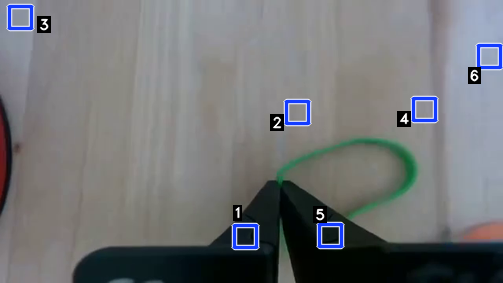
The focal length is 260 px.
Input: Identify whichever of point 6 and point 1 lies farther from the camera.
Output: point 6
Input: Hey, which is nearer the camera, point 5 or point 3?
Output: point 5
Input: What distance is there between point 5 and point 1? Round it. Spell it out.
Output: two centimetres
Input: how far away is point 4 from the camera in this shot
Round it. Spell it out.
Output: twelve centimetres
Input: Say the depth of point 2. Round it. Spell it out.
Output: twelve centimetres
